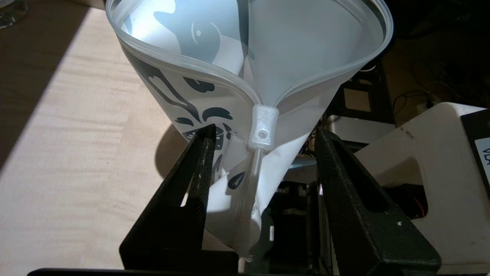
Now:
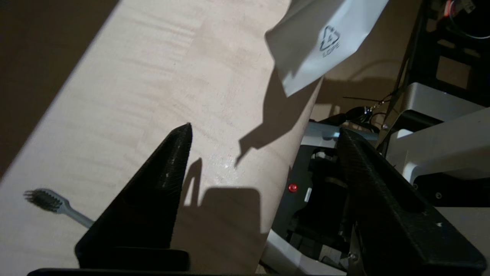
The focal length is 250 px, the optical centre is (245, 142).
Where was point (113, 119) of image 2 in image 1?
[45, 241]
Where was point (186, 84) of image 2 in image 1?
[123, 181]
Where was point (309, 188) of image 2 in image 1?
[271, 226]
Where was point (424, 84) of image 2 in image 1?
[338, 115]
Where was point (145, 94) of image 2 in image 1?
[80, 203]
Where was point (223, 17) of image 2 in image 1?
[148, 105]
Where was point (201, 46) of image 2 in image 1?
[132, 138]
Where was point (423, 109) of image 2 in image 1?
[347, 136]
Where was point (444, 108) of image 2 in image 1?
[360, 131]
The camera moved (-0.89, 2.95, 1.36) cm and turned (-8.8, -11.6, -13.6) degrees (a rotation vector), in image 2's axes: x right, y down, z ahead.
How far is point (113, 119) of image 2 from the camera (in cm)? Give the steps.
In image 1: (45, 241)
Lens distortion: small
With the camera's turn undone = (45, 241) rotated by (8.8, 11.6, 13.6) degrees = (111, 154)
Disparity in y = 154 - 119 = 35 px
Pixels from centre = 154 - 142 = 12 px
Depth = (focal length · move down - pixels from centre · move ahead) / disparity = (250 · 2.95 - 12 · 1.36) / 35 = (737.5 - 16.32) / 35 = 721.18 / 35 = 20.6 cm
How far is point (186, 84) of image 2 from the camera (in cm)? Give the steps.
In image 1: (123, 181)
Lens distortion: small
With the camera's turn undone = (123, 181) rotated by (8.8, 11.6, 13.6) degrees = (180, 119)
Disparity in y = 119 - 84 = 35 px
Pixels from centre = 119 - 142 = -23 px
Depth = (focal length · move down - pixels from centre · move ahead) / disparity = (250 · 2.95 - (-23) · 1.36) / 35 = (737.5 - (-31.28)) / 35 = 768.78 / 35 = 22.0 cm
